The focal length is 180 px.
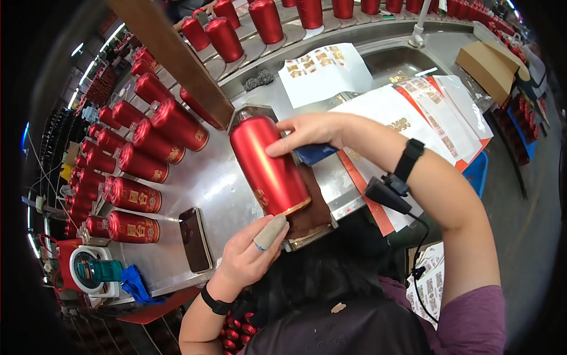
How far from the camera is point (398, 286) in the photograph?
0.33 meters

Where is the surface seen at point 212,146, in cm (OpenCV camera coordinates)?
(-22.7, -8.8, 43.9)

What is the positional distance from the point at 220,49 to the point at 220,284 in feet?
2.07

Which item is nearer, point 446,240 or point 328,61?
point 446,240

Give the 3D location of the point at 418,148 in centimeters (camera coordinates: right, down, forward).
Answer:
(15.9, -4.1, 20.0)

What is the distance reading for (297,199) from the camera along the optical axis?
10.96 inches

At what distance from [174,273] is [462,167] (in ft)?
2.52

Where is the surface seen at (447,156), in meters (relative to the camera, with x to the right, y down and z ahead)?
(0.351, -0.054, 0.317)

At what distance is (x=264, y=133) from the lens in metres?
0.28

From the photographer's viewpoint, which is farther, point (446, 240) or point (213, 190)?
point (213, 190)

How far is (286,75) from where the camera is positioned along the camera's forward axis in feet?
1.52

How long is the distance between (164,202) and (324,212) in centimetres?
45.3

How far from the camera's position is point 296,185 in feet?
0.92

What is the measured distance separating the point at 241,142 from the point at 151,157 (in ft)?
1.04

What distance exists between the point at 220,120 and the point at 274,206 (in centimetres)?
18.4

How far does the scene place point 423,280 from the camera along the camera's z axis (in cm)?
47.9

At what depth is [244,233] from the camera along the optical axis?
0.23 m

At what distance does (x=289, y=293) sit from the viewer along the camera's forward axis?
0.33 metres

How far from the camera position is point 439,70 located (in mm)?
410

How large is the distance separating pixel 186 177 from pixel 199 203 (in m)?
0.09
